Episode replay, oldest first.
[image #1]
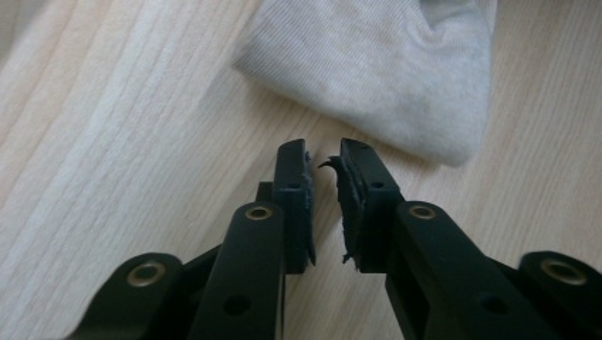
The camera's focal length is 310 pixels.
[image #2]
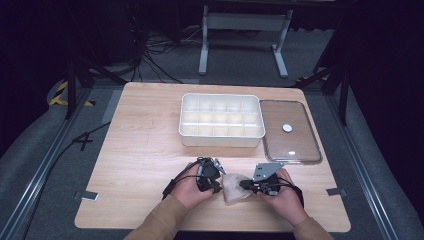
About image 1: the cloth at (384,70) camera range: 10.4 centimetres
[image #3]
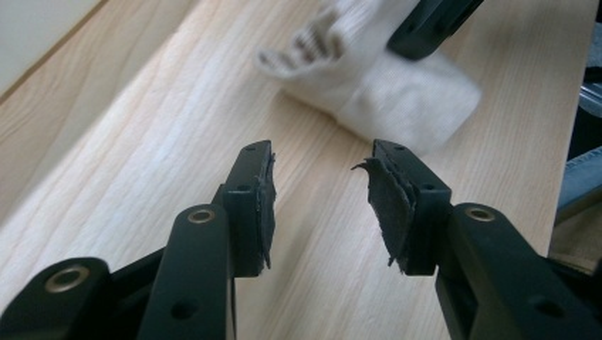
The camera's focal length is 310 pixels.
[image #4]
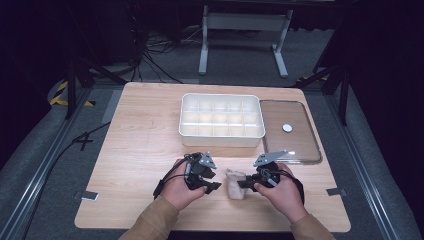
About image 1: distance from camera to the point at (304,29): 9.7 centimetres
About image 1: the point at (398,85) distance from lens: 10.4 centimetres
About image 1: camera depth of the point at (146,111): 10.8 centimetres
